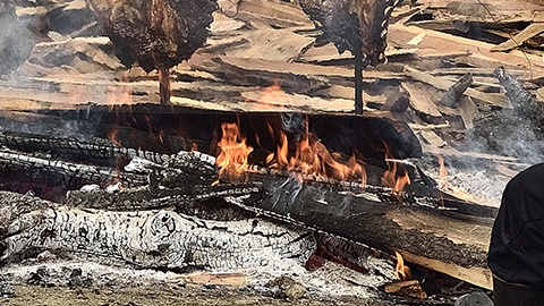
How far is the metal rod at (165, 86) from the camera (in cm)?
660.2
